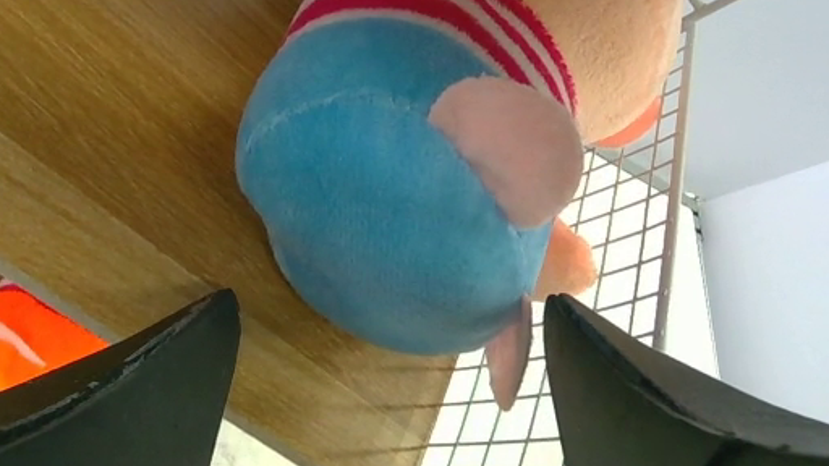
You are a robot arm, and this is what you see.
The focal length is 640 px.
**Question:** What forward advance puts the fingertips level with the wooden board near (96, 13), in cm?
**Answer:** 5.7 centimetres

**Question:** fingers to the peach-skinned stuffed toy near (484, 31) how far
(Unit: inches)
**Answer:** 2.6 inches

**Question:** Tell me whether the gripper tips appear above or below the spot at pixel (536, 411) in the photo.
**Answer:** above

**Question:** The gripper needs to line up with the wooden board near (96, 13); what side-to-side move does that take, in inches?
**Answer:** 2.9 inches to the left

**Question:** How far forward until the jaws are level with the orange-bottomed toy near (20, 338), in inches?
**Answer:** 2.0 inches

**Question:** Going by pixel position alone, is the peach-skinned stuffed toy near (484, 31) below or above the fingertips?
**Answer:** above

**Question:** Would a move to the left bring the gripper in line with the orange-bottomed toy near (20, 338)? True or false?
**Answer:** true

